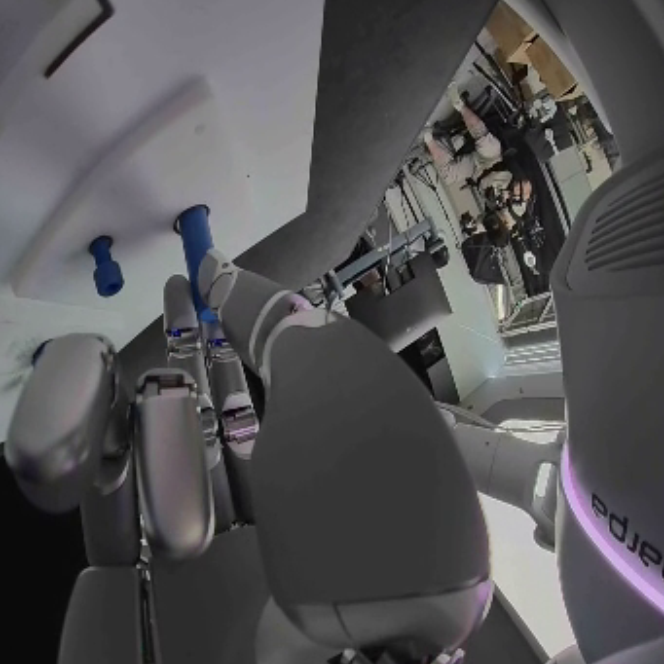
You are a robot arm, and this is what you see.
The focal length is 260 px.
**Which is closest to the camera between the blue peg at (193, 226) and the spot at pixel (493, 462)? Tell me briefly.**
The blue peg at (193, 226), it seems.

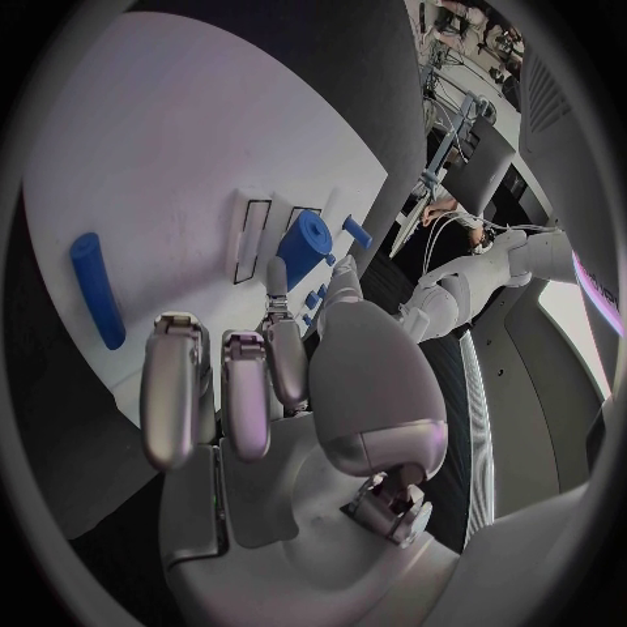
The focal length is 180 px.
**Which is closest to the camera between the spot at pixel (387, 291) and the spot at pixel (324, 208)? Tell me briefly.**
The spot at pixel (324, 208), it seems.

